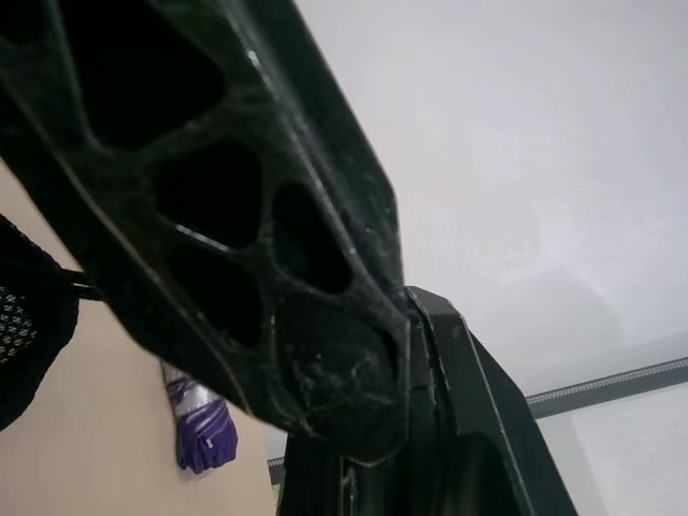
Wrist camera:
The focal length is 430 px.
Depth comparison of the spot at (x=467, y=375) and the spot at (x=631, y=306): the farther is the spot at (x=631, y=306).
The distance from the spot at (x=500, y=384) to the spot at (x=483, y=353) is 0.6 centimetres.
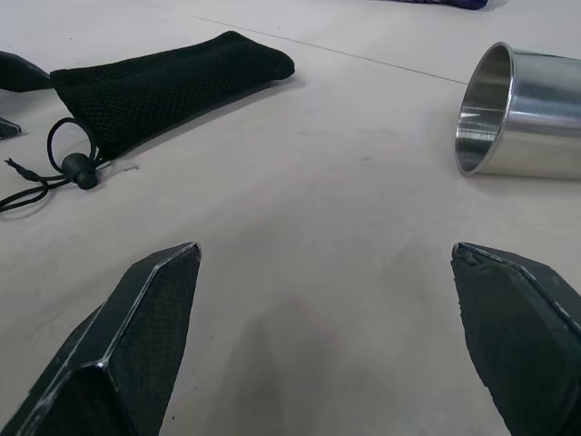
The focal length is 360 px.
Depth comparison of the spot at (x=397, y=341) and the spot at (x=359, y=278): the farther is the spot at (x=359, y=278).
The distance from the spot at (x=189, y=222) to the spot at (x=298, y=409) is 9.3 centimetres.
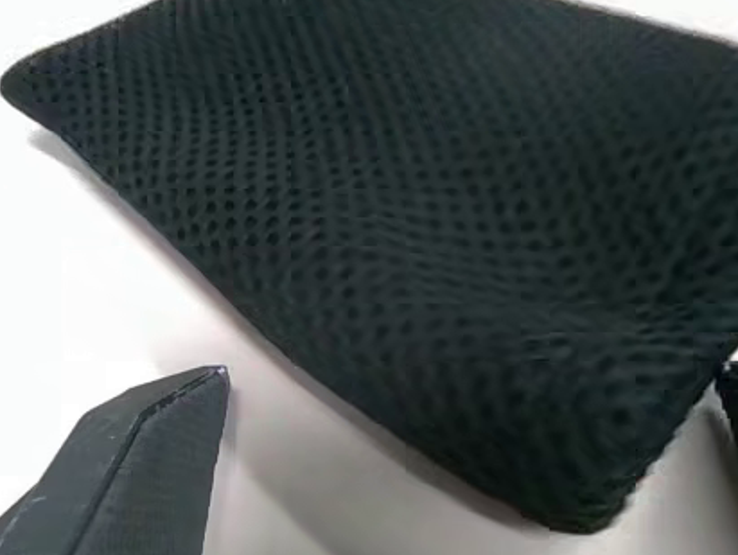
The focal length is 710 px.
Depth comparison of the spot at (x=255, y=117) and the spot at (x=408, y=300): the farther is the spot at (x=255, y=117).
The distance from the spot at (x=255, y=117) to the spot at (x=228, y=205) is 2.3 centimetres.
